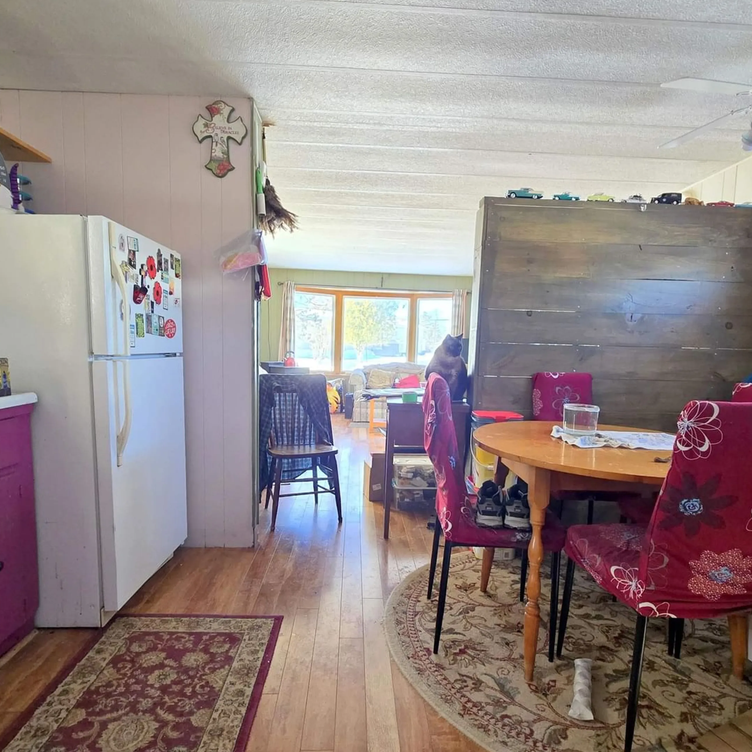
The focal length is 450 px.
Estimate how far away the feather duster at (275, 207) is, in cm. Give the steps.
Edges: (263, 185), (296, 229)
True size ≈ 33.5 cm
Size in the image = √((296 - 263)² + (229 - 185)²) = 55 px
Depth = focal length · true size / size in the image = 450 · 33.5 / 55 = 274.1 cm
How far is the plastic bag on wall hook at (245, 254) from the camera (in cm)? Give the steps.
Edges: (218, 259), (265, 247)
True size ≈ 25.6 cm
Size in the image = √((265 - 218)² + (259 - 247)²) = 49 px
Depth = focal length · true size / size in the image = 450 · 25.6 / 49 = 235.1 cm
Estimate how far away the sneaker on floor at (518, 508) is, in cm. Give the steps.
Edges: (516, 481), (516, 529)
True size ≈ 17.8 cm
Size in the image = 529 - 481 = 48 px
Depth = focal length · true size / size in the image = 450 · 17.8 / 48 = 166.9 cm
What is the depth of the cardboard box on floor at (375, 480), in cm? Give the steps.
Edges: (376, 452), (375, 502)
True size ≈ 37.1 cm
Size in the image = √((376 - 375)² + (502 - 452)²) = 50 px
Depth = focal length · true size / size in the image = 450 · 37.1 / 50 = 333.9 cm
